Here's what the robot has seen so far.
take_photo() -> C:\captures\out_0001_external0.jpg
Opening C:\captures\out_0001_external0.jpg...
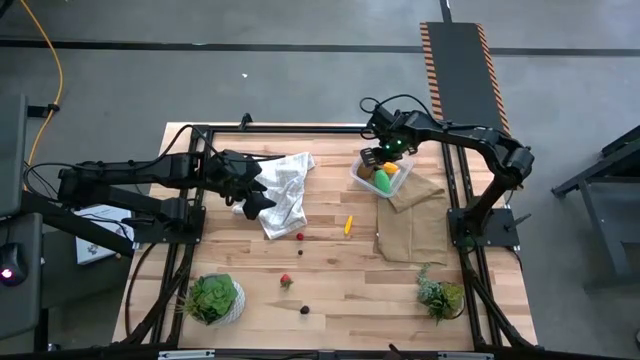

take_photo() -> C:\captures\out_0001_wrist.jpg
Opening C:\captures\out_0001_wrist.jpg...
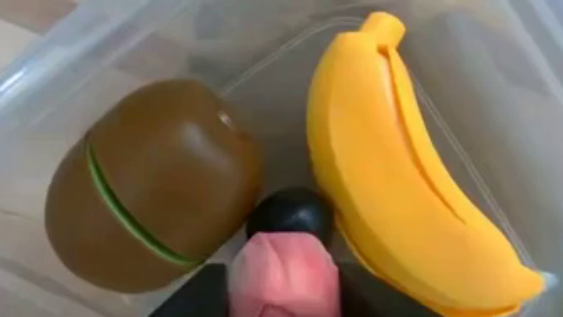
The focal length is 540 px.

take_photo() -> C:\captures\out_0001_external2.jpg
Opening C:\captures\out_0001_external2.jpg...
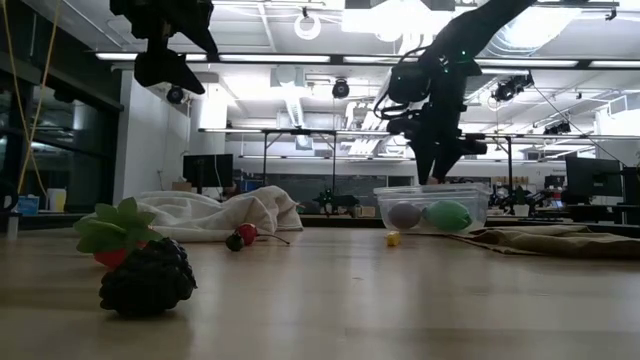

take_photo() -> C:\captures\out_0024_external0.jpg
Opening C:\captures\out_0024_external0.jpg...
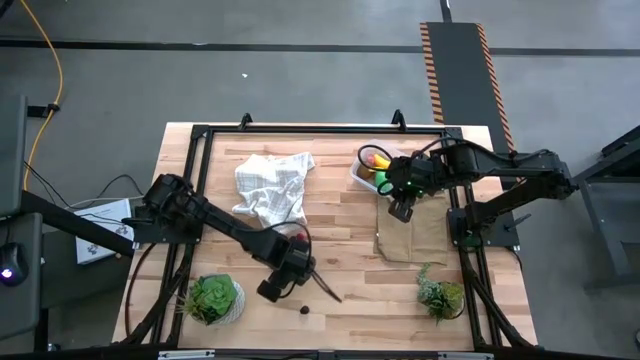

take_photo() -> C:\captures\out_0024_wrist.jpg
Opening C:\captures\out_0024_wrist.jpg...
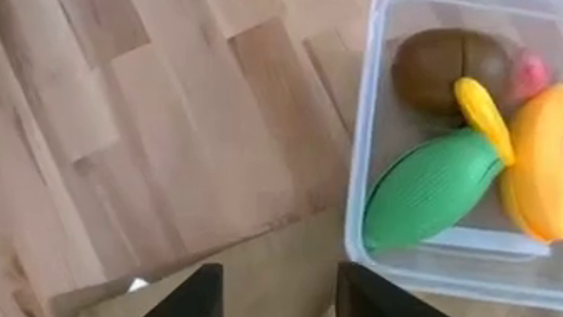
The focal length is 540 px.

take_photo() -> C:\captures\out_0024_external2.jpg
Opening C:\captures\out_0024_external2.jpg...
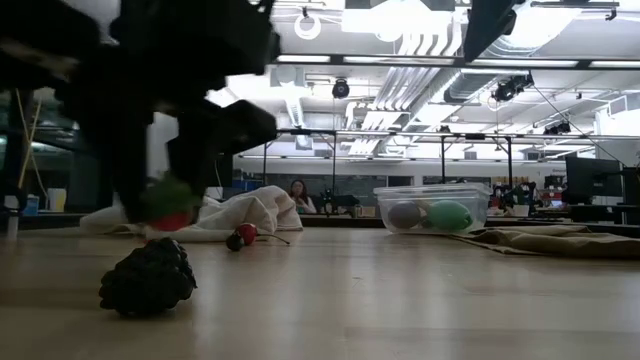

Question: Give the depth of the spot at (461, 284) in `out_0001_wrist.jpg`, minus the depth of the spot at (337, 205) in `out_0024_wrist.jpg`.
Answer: -19.9 centimeters

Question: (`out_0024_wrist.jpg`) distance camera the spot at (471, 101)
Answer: 31.1 centimeters

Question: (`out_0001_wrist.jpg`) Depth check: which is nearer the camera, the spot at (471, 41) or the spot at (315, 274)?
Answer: the spot at (315, 274)

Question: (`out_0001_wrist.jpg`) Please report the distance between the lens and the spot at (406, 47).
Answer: 18.2 centimeters

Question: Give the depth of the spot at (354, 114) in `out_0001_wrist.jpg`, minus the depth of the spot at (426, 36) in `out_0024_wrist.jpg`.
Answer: -17.7 centimeters

